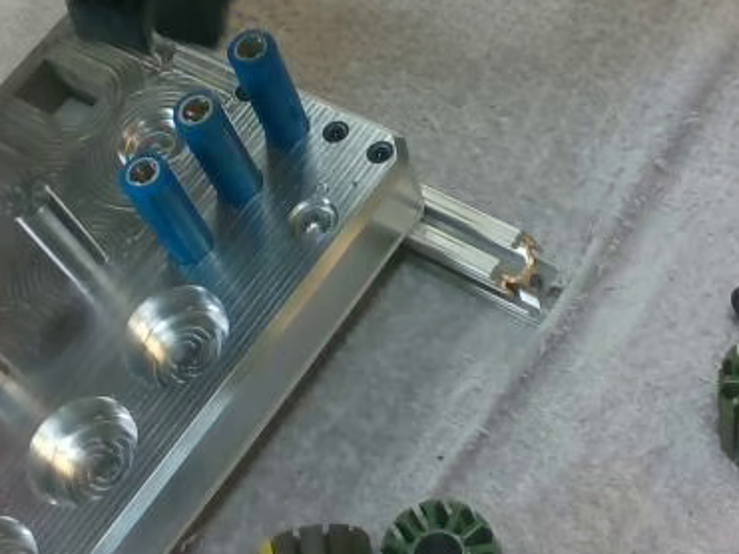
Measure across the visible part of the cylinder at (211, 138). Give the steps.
True span ≈ 4.4 cm
Edges: (187, 96), (247, 202)
Apparent span = √((247 - 187)² + (202 - 96)²) = 122 px
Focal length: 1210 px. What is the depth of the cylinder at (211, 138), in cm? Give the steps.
Distance from the camera = focal length × true span / apparent span = 1210 × 4.4 / 122 = 43.6 cm
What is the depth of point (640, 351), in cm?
44.3
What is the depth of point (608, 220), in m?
0.47
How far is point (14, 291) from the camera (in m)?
0.45
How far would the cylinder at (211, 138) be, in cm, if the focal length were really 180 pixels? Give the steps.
Distance from the camera = focal length × true span / apparent span = 180 × 4.4 / 122 = 6.5 cm
